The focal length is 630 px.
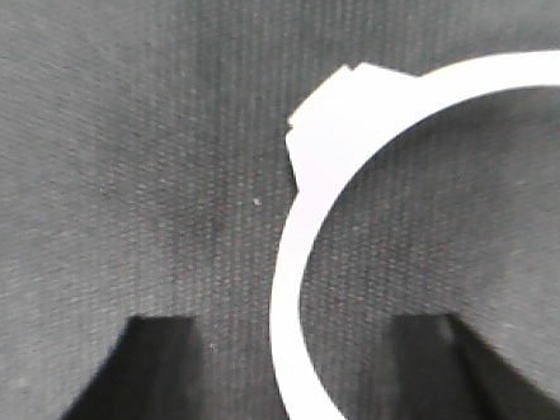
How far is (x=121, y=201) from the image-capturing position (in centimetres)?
16.6

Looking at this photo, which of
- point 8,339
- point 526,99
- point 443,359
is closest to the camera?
point 443,359

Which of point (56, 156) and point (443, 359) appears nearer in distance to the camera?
point (443, 359)

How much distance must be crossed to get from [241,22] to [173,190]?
1.83 inches

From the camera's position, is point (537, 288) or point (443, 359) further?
point (537, 288)

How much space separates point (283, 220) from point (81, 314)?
0.061m

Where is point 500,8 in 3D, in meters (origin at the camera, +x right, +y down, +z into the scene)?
(0.053, -0.048, 0.149)

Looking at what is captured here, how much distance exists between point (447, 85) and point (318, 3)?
0.124ft

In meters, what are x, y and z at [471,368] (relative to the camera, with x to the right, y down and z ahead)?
(0.027, 0.023, 0.090)

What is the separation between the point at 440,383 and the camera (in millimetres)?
91

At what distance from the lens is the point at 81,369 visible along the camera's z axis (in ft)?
0.582

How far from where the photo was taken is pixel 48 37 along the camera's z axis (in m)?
0.159

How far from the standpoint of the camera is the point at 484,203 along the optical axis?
159mm

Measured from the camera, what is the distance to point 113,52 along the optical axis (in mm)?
158

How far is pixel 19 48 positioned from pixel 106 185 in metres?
0.040

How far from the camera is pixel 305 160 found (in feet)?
0.506

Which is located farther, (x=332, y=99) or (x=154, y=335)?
(x=332, y=99)

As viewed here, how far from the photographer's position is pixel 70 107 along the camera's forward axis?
16.2 cm

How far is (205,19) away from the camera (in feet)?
0.507

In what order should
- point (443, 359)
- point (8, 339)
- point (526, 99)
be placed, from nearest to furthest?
point (443, 359) → point (526, 99) → point (8, 339)

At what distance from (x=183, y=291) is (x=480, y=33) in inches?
3.96

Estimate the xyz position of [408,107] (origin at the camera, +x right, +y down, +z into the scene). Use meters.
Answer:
(0.030, -0.024, 0.144)

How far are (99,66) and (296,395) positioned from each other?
9.4cm
